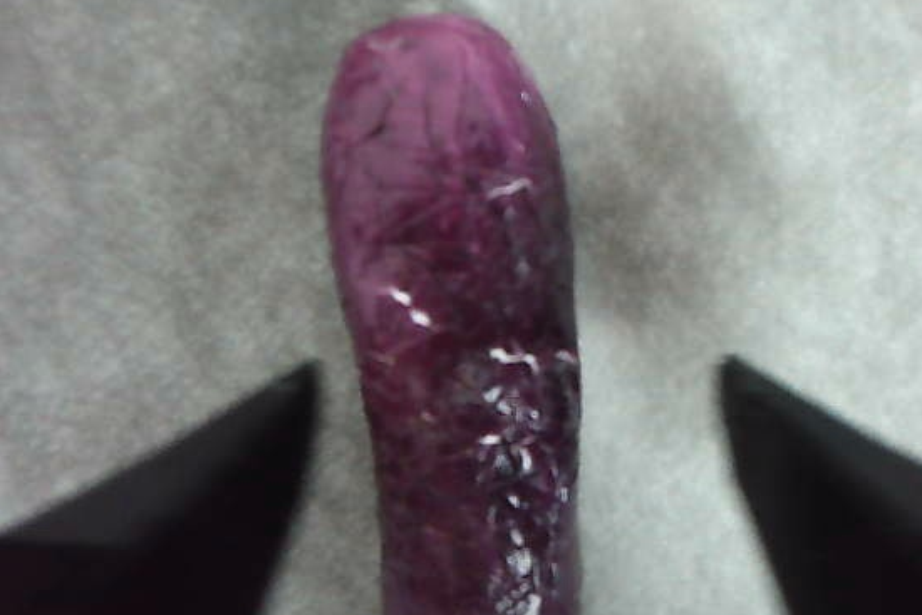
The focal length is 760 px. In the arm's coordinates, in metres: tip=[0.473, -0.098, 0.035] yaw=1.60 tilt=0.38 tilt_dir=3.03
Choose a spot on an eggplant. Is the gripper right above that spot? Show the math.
Eggplant: pixel (458, 381)
Where the gripper would land: (518, 383)
Error right in the image ≈ -0.010 m
Error up in the image ≈ 0.004 m
Image right, in the arm's axes = (cos(yaw), sin(yaw)) = (cos(1.60), sin(1.60)) = (-0.029, 1.000)
Image up, in the arm's axes = (-sin(yaw), cos(yaw)) = (-1.000, -0.029)
Move = error right × image right + error up × image up = -0.010 × (-0.029, 1.000) + 0.004 × (-1.000, -0.029) = (-0.004, -0.010) m
Goal = tip + move = (0.473, -0.098) + (-0.004, -0.010) = (0.469, -0.108) m
Length of the move = √((-0.004)² + (-0.010)²) = 0.011 m
Lined up (within 0.02 m)? 0.011 < 0.02, so yes
